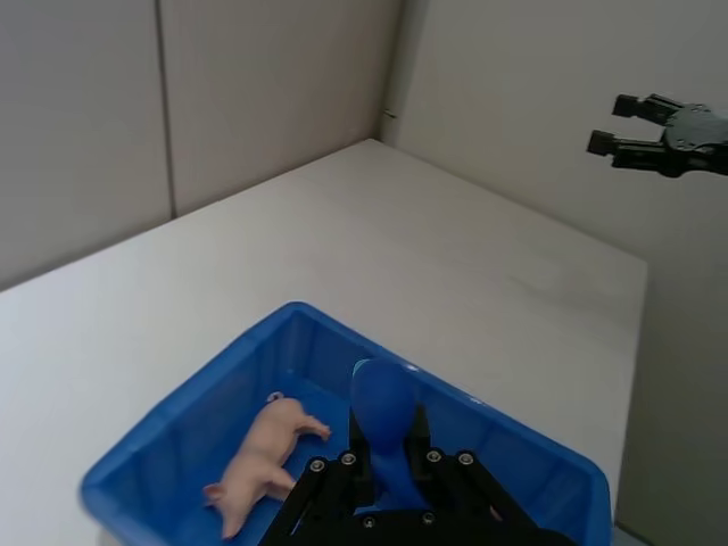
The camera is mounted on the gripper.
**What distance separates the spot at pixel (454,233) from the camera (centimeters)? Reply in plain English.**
The depth of the spot at pixel (454,233) is 60.2 centimeters.

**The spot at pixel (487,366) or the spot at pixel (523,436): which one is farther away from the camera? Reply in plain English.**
Measured from the camera, the farther of the spot at pixel (487,366) and the spot at pixel (523,436) is the spot at pixel (487,366).

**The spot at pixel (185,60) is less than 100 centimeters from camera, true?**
Yes

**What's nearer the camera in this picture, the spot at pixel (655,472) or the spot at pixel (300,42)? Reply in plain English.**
Between the spot at pixel (300,42) and the spot at pixel (655,472), the nearer to the camera turns out to be the spot at pixel (300,42).

